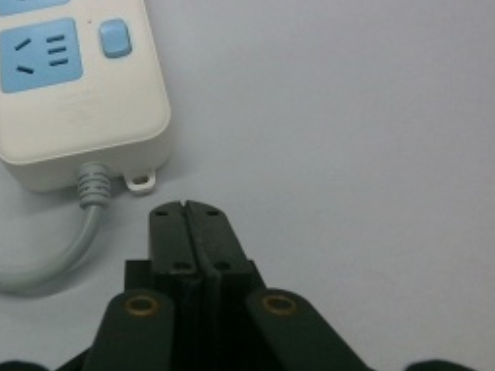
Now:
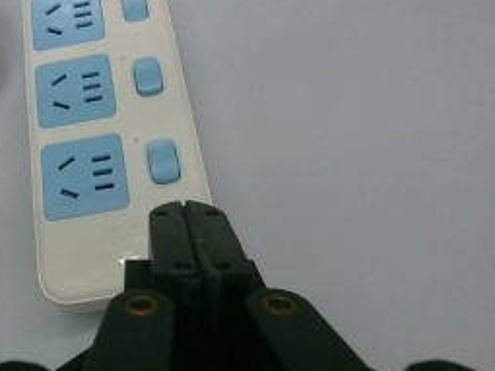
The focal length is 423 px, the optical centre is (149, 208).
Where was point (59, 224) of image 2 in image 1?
[15, 95]
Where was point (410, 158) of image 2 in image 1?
[353, 47]
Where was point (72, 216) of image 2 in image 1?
[28, 88]
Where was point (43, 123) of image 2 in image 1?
[0, 11]
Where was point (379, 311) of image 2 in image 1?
[325, 179]
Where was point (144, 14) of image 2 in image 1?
out of view
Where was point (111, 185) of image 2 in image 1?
[65, 61]
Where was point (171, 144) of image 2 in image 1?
[123, 24]
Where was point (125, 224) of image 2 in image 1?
[78, 92]
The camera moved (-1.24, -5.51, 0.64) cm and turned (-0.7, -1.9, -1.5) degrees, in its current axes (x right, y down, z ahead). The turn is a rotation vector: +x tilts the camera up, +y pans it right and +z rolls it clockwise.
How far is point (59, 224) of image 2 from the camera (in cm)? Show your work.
Same point in image 1: (15, 95)
Lens distortion: small
With the camera's turn undone = (15, 95) rotated by (0.7, 1.9, 1.5) degrees = (33, 87)
Parallax in y = 87 - 224 = -137 px
Pixels from centre = 87 - 208 = -121 px
Depth = (focal length * move down - pixels from centre * move ahead) / parallax = (423 * (-5.51) - (-121) * 0.64) / (-137) = (-2330.73 - (-77.44)) / (-137) = -2253.29 / (-137) = 16.4 cm
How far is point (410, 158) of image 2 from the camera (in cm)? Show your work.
Same point in image 1: (353, 47)
Lens distortion: small
With the camera's turn undone = (353, 47) rotated by (0.7, 1.9, 1.5) degrees = (376, 44)
Parallax in y = 44 - 158 = -114 px
Pixels from centre = 44 - 208 = -164 px
Depth = (focal length * move down - pixels from centre * move ahead) / parallax = (423 * (-5.51) - (-164) * 0.64) / (-114) = (-2330.73 - (-104.96)) / (-114) = -2225.77 / (-114) = 19.5 cm
